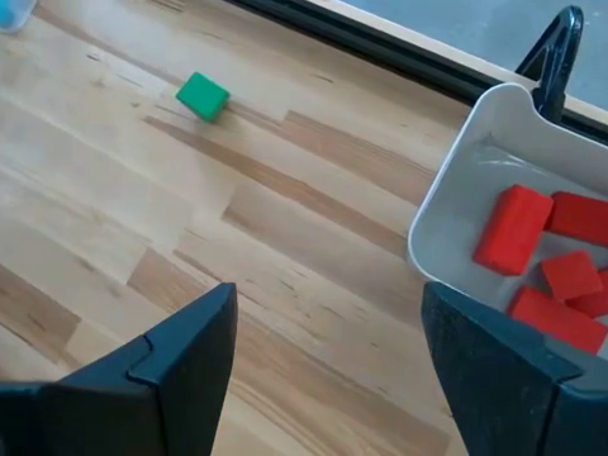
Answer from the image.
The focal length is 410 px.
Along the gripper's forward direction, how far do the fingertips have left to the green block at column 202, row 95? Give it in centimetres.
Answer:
28.0 cm
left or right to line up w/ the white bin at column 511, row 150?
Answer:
right
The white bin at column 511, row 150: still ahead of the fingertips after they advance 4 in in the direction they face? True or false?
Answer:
true
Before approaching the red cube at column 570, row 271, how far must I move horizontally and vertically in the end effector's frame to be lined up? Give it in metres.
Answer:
right: 0.187 m / down: 0.075 m
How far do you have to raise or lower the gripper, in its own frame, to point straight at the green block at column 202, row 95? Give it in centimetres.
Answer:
up: 3.9 cm
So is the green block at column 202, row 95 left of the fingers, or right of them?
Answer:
left
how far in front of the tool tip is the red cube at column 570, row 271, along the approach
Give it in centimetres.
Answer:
16.7 cm
